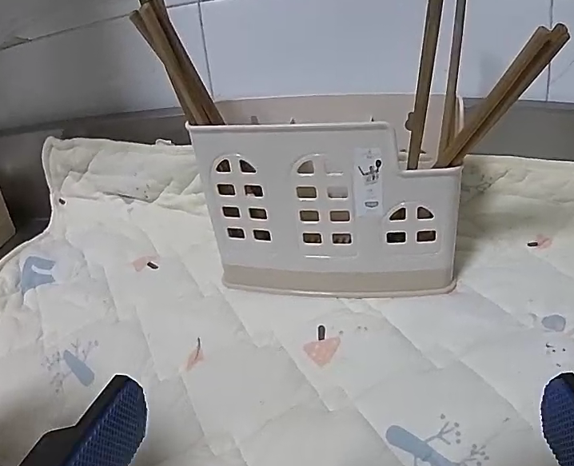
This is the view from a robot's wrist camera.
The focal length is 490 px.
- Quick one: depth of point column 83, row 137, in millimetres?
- 496 millimetres
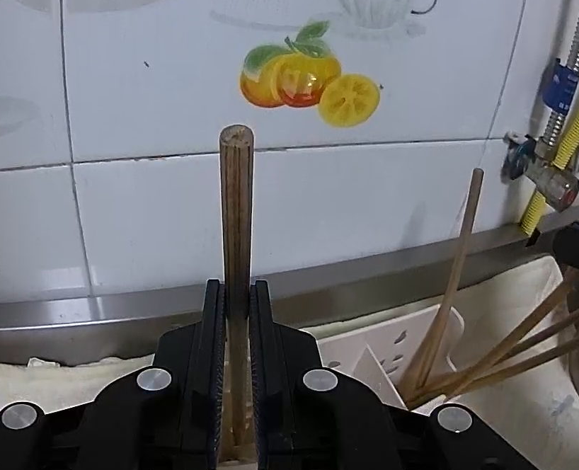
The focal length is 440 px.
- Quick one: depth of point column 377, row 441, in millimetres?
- 67 millimetres
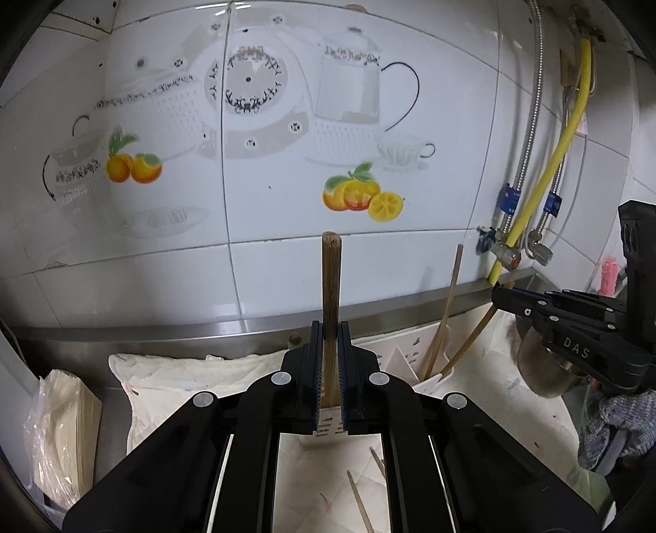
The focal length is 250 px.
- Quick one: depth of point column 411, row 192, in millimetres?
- 279 millimetres
